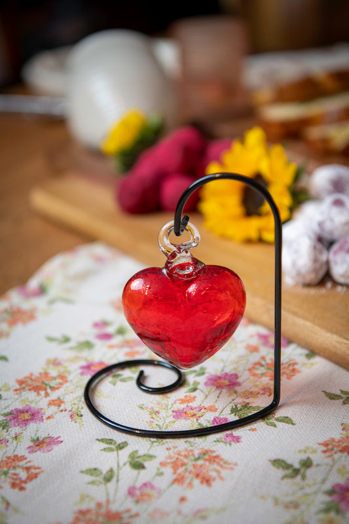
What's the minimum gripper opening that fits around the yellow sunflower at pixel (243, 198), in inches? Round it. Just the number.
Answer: 3
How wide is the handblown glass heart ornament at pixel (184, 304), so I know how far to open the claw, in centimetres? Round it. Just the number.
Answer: 6
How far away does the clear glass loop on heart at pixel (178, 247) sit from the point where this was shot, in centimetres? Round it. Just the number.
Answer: 41
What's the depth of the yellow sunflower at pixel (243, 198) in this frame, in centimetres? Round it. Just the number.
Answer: 59
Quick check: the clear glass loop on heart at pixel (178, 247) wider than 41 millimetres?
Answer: no
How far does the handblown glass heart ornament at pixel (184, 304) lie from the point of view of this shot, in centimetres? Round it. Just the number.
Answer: 41
